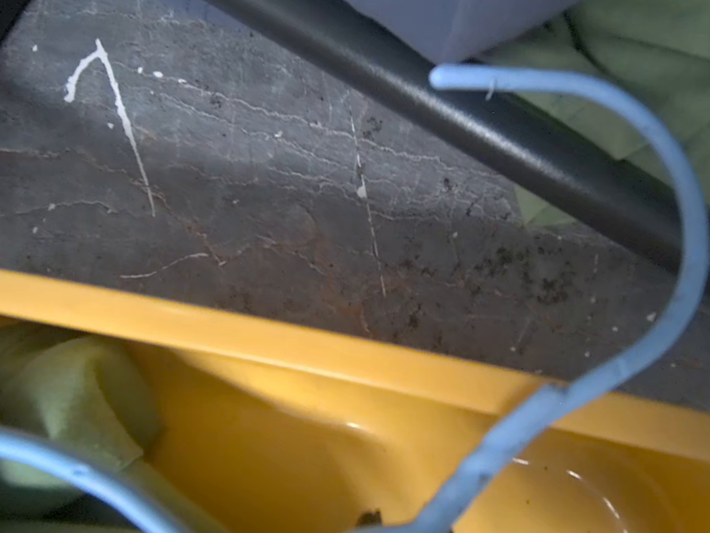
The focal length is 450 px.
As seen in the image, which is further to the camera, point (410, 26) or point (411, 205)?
point (411, 205)

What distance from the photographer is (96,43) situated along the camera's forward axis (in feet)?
0.611

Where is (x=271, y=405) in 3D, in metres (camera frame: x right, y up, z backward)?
(-0.026, -0.042, -0.150)

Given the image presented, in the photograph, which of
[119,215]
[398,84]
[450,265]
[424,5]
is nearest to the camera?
[424,5]

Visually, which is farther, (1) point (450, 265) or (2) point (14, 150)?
(2) point (14, 150)

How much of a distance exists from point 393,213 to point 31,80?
14.6cm

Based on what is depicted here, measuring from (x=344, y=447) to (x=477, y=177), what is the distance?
9.5 cm

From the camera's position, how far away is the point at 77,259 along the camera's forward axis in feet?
0.576

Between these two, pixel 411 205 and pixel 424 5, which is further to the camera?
pixel 411 205

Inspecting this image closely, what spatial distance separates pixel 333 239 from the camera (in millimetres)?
161

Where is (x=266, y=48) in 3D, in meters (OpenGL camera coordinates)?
(-0.031, 0.075, -0.173)

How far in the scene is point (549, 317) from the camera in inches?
5.68

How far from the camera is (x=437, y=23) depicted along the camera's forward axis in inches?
4.21

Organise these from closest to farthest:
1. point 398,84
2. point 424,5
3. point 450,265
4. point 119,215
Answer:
point 424,5
point 398,84
point 450,265
point 119,215

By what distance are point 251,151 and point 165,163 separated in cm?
3.2

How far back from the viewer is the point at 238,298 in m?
0.163

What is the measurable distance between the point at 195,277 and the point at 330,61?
0.273 ft

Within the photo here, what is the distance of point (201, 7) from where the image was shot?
18.0cm

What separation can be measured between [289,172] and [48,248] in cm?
9.1

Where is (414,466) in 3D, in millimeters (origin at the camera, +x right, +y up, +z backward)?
(19, -59, -139)

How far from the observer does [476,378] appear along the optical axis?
0.261 ft

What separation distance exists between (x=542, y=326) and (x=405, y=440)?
2.25 inches

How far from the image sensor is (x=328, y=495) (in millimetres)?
143
